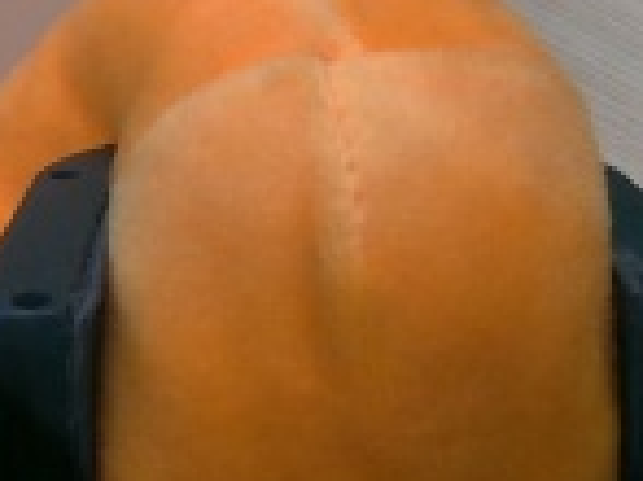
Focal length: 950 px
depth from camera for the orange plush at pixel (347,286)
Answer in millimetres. 73 millimeters.
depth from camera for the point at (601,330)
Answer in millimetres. 80 millimeters.
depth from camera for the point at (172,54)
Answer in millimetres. 87 millimeters.
